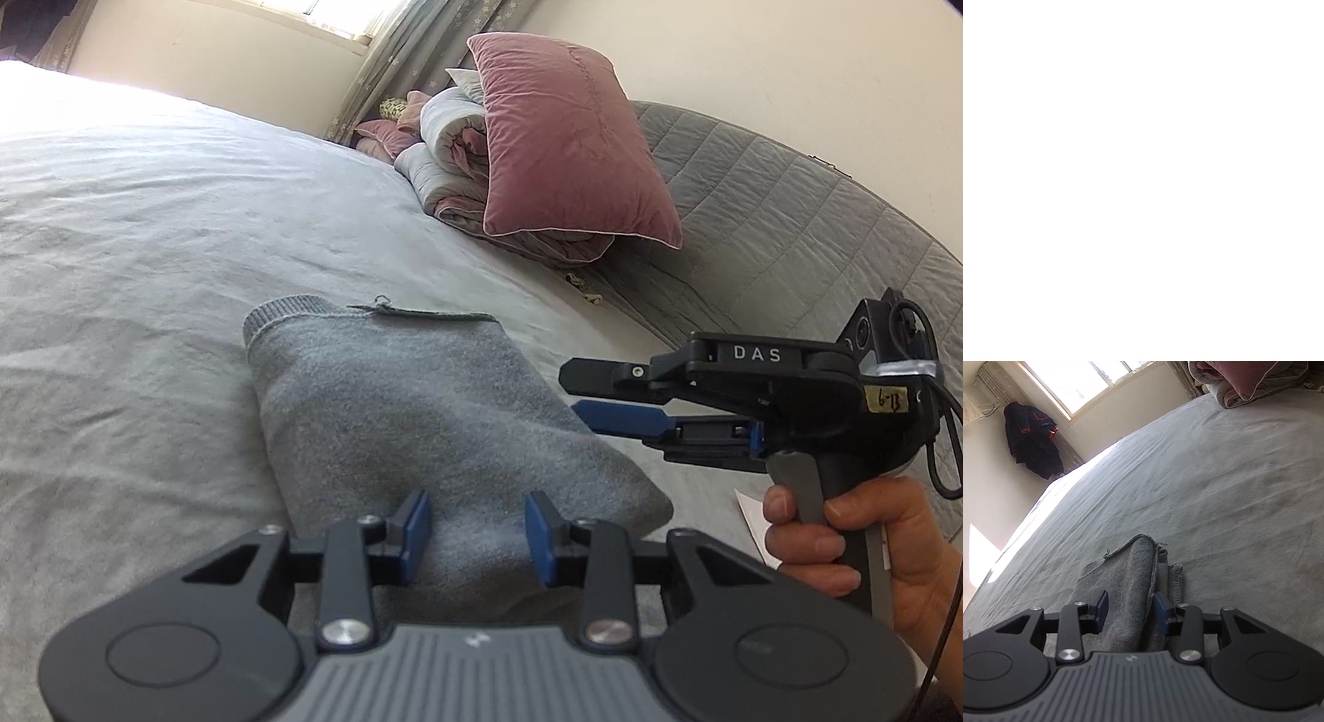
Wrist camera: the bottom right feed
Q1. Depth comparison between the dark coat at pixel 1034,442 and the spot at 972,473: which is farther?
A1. The dark coat at pixel 1034,442

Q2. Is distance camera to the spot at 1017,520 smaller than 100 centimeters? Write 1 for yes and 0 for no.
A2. 0

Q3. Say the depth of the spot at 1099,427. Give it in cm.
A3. Around 218 centimeters

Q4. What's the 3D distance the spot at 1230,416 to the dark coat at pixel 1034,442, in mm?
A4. Around 2194 millimeters

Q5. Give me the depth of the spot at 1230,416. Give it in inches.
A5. Around 21 inches

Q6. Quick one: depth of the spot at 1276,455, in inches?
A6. Around 11 inches

